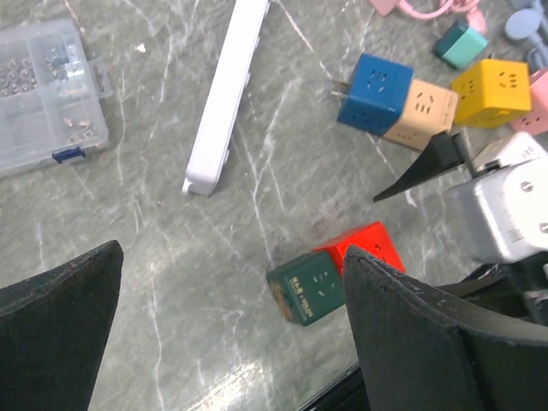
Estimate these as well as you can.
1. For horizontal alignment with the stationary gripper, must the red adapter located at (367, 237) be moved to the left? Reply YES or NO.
YES.
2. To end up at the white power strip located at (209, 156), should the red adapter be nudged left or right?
Left.
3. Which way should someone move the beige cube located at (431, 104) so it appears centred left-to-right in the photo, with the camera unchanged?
Left.
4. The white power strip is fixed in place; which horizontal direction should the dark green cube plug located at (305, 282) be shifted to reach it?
Left.
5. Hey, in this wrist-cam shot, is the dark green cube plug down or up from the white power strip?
Down.
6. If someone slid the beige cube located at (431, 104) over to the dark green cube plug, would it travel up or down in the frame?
Down.
